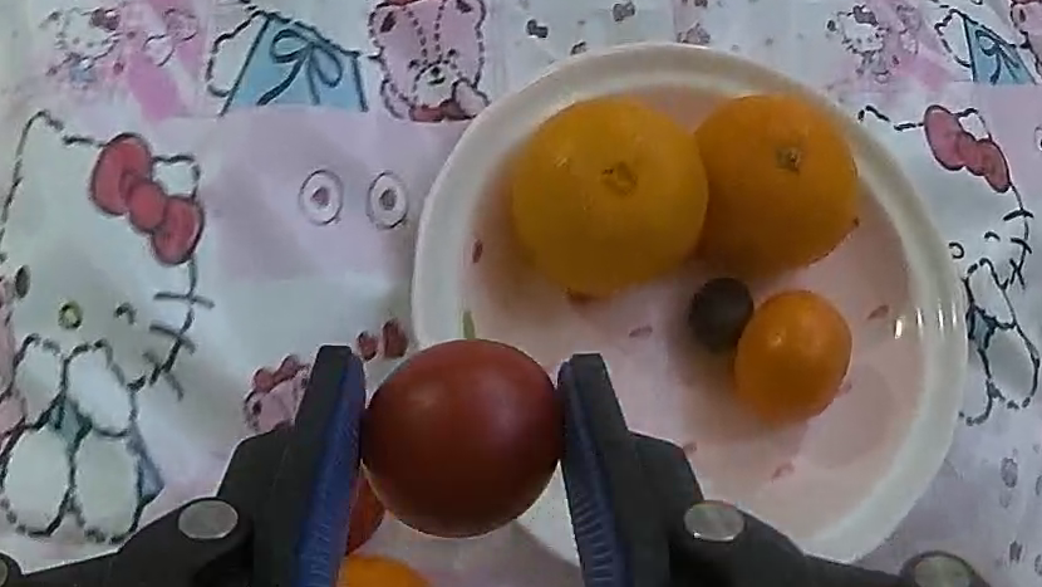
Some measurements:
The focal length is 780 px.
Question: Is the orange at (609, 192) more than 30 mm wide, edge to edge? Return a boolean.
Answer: true

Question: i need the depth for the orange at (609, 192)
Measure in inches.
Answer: 8.8 in

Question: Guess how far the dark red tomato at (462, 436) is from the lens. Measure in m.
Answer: 0.108 m

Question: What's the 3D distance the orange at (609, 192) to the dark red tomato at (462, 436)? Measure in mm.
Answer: 129 mm

